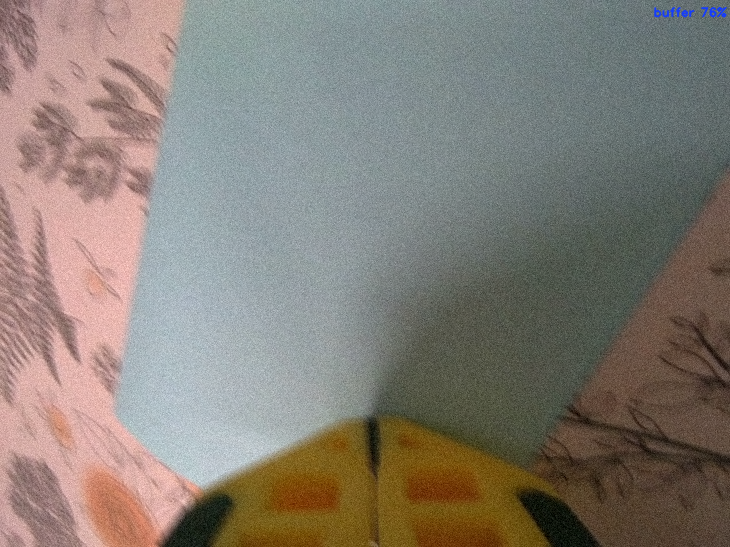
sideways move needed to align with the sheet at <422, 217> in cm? Right 0.8 cm
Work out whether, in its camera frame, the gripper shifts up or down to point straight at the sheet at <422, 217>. Up
